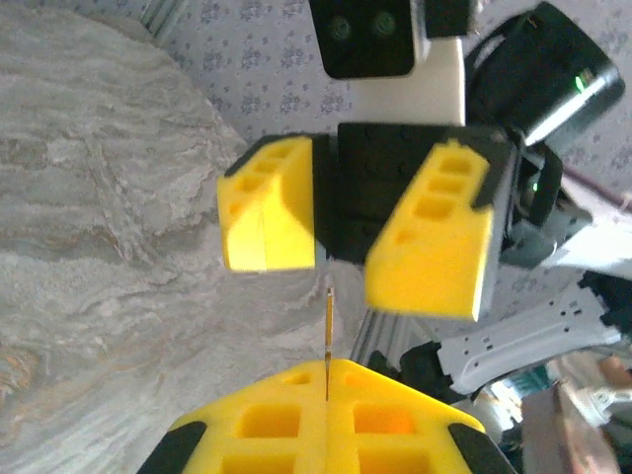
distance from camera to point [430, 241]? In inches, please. approximately 4.0 in
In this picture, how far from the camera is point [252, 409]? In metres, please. approximately 0.071 m
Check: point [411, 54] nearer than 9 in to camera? yep
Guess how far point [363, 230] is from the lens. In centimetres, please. approximately 18.4 cm
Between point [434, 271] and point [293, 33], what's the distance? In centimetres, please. approximately 73.5 cm
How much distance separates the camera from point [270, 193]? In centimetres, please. approximately 13.8 cm
